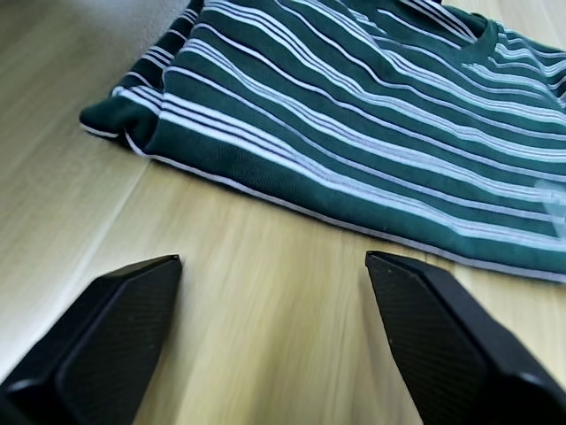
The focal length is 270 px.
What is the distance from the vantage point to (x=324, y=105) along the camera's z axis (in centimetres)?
14.3

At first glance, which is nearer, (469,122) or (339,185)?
(339,185)

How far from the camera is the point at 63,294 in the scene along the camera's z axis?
94 mm

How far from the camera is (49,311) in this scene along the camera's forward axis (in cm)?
9.1

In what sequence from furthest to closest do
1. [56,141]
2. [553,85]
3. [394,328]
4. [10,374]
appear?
[553,85]
[56,141]
[394,328]
[10,374]

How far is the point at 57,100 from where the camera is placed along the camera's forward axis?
119 mm

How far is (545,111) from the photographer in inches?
7.07

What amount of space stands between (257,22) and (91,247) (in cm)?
13.2

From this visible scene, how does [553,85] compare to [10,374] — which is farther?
[553,85]

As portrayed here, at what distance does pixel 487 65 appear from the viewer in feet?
0.65

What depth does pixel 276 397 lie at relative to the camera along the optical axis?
0.09 metres

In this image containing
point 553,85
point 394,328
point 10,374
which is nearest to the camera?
point 10,374

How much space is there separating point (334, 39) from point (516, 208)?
13.9 cm

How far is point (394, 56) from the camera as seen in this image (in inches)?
6.78

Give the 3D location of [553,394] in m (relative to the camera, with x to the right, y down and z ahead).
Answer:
(0.045, 0.028, 0.043)

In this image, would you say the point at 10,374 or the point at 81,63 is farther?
the point at 81,63

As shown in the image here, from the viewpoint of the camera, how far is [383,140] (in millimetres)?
143

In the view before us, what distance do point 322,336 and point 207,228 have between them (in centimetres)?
6.4

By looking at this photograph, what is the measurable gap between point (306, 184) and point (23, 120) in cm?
12.4

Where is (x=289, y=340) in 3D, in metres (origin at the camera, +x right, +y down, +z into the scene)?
(0.002, 0.043, 0.103)

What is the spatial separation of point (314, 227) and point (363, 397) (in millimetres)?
69

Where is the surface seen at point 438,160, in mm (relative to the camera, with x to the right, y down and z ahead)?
(83, -37, 145)

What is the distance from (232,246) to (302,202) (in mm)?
37
